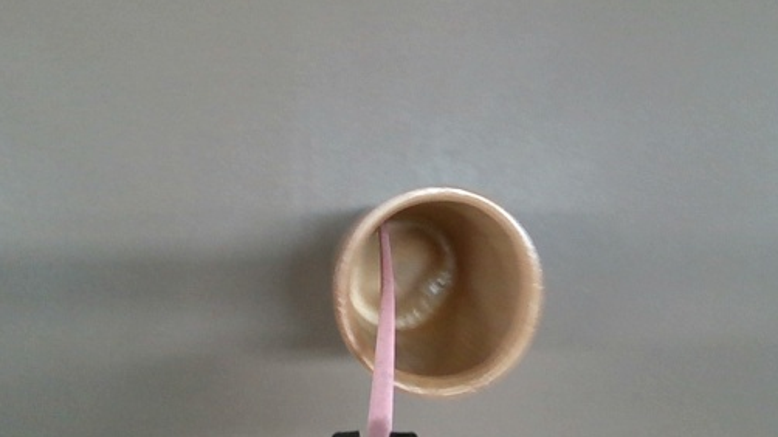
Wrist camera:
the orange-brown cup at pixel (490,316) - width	7.9 centimetres
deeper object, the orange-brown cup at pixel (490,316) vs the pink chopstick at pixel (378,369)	the orange-brown cup
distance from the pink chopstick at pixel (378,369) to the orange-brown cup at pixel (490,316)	8.4 centimetres
